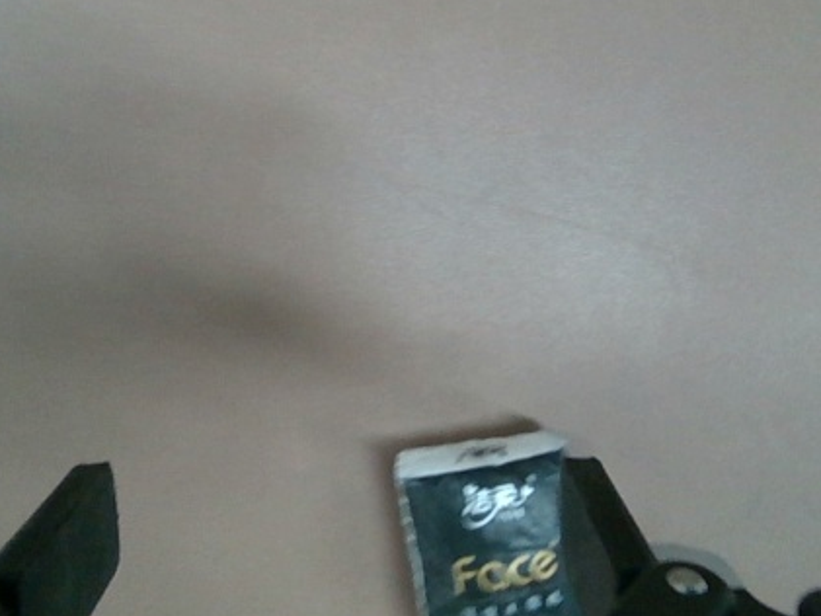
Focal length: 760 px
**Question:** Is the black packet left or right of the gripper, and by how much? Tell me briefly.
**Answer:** 40 millimeters right.

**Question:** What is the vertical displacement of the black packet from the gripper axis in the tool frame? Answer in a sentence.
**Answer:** Jog 39 millimeters down.

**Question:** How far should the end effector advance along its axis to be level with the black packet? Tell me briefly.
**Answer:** 61 millimeters more.

